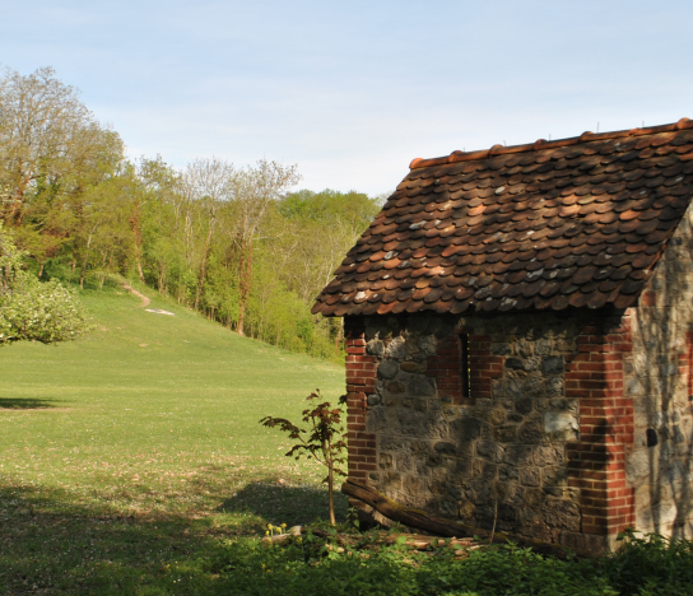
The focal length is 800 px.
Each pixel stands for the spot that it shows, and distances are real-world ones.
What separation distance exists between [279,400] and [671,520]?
25.9m

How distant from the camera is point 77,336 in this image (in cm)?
2954

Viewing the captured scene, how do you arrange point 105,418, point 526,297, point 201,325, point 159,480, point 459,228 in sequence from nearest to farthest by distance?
point 526,297 → point 459,228 → point 159,480 → point 105,418 → point 201,325

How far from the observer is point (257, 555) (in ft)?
30.1

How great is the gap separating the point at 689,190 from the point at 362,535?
5595mm

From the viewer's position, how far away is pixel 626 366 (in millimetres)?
9233

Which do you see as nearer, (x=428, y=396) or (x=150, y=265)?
(x=428, y=396)

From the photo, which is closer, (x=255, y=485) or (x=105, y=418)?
(x=255, y=485)

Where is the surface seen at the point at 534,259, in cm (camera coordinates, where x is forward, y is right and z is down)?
(979, 224, -46)

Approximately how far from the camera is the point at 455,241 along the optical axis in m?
10.9

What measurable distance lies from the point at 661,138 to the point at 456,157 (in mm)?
2848

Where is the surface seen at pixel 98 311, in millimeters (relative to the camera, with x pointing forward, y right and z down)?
(62311, -19591, 1055)

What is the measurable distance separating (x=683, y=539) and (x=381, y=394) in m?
3.96

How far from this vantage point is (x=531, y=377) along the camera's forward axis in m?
9.51

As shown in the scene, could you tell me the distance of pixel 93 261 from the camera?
71.7 meters

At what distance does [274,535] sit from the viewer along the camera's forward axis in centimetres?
1053

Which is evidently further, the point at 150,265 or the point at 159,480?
the point at 150,265

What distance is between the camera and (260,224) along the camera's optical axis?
72845mm

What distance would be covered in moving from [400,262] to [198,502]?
19.2 feet

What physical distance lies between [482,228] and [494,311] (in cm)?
172

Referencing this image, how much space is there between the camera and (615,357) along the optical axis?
9.05m

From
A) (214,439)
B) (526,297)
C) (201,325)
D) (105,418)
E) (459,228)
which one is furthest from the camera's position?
(201,325)

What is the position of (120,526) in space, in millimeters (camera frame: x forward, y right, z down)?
(11575, -3325, 3363)
